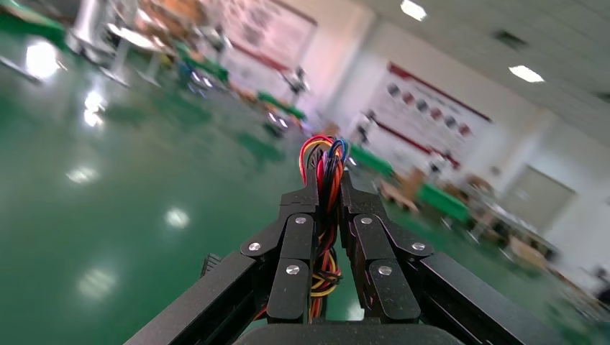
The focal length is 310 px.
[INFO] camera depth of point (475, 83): 6348 millimeters
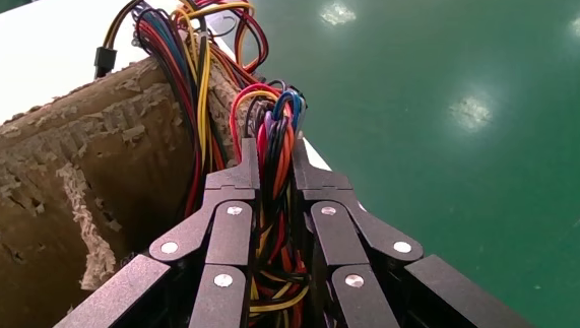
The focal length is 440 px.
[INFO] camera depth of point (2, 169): 216 millimeters
